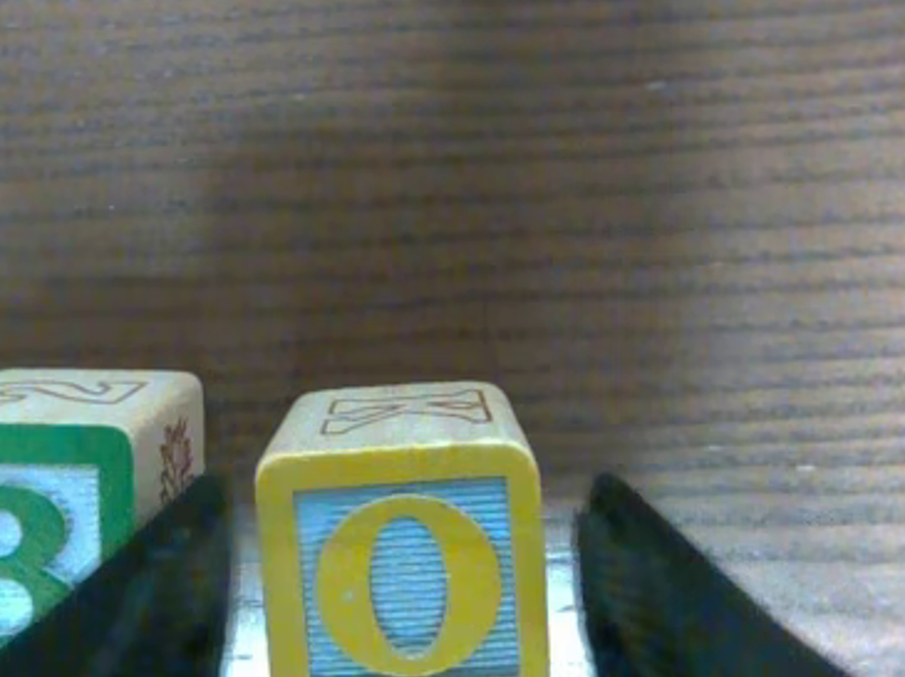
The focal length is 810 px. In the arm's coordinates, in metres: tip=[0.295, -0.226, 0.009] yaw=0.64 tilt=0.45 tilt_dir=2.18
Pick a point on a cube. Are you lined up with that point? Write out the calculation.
Cube: at (395, 479)
Spot straight below the gripper: (390, 521)
Error right in the image ≈ 0.001 m
Error up in the image ≈ 0.009 m
Image right, in the arm's axes = (cos(yaw), sin(yaw)) = (cos(0.64), sin(0.64)) = (0.802, 0.597)
Image up, in the arm's axes = (-sin(yaw), cos(yaw)) = (-0.597, 0.802)
Move = error right × image right + error up × image up = 0.001 × (0.802, 0.597) + 0.009 × (-0.597, 0.802) = (-0.005, 0.008) m
Goal = tip + move = (0.295, -0.226) + (-0.005, 0.008) = (0.290, -0.218) m
Length of the move = √((-0.005)² + 0.008²) = 0.009 m
Lined up (within 0.02 m)? 0.009 < 0.02, so yes
